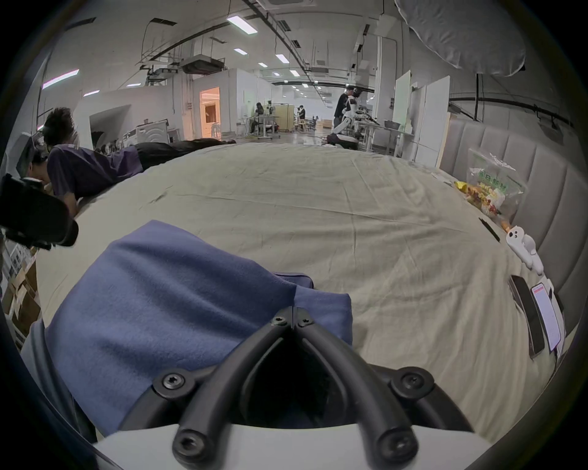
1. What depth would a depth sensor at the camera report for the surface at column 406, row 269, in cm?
Close to 17.4 cm.
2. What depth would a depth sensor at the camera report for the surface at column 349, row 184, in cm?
Close to 37.3 cm.
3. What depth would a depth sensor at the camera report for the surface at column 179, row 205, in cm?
Close to 27.6 cm.
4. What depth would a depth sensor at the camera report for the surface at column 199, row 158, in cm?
Close to 61.6 cm.
